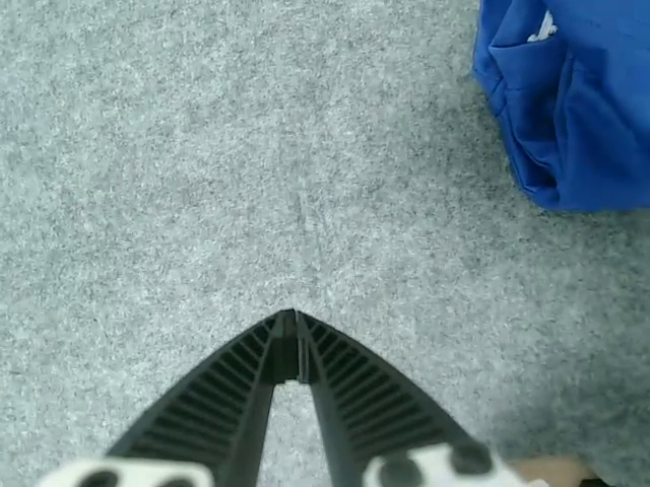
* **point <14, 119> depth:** 29.4 cm
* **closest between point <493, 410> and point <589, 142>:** point <589, 142>
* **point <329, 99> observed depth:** 24.5 cm
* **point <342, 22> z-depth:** 24.4 cm
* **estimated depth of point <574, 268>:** 22.2 cm
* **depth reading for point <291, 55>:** 25.0 cm
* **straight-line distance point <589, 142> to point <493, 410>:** 13.4 cm
